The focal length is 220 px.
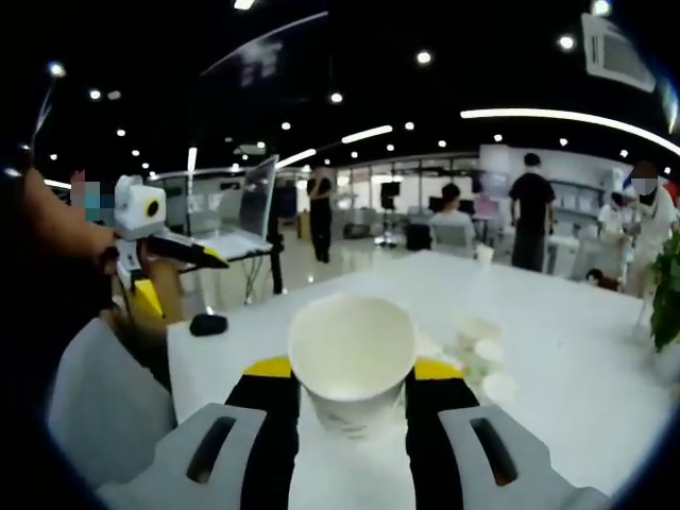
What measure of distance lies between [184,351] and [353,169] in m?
6.907

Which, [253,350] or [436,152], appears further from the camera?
[436,152]

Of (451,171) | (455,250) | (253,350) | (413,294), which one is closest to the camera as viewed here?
(253,350)

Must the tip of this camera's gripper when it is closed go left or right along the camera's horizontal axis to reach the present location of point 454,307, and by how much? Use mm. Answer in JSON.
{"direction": "right", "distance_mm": 259}

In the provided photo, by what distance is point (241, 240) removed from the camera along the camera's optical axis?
2.171 feet

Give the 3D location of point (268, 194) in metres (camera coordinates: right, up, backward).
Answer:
(-0.218, 0.169, -0.569)

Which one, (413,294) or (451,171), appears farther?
(451,171)

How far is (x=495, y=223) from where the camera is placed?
2.639 m

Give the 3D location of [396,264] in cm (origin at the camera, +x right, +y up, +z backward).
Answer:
(20.2, -2.9, -93.5)

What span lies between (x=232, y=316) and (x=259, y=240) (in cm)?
22.1

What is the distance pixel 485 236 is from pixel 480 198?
21.49 inches

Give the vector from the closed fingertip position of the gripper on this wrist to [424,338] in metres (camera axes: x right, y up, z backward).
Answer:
(0.094, -0.058, -0.161)

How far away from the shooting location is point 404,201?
6489 mm

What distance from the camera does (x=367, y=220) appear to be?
21.738 feet

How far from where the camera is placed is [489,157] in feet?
13.622

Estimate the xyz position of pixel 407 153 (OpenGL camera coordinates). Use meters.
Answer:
(1.731, 3.064, -6.020)

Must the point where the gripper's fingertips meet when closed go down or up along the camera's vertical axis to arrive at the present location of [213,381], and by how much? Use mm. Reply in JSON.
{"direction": "down", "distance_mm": 138}

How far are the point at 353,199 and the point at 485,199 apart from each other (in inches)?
167.62

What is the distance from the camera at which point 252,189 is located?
0.706 m

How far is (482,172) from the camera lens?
259.5 centimetres

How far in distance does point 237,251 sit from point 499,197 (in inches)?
126.55

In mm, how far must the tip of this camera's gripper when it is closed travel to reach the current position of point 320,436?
174

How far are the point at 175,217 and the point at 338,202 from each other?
517.4 cm

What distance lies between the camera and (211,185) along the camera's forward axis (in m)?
6.292

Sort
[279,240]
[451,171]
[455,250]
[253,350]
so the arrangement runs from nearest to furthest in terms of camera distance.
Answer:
1. [253,350]
2. [279,240]
3. [455,250]
4. [451,171]

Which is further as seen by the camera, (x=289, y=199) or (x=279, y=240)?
(x=289, y=199)

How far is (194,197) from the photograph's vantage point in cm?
602.8
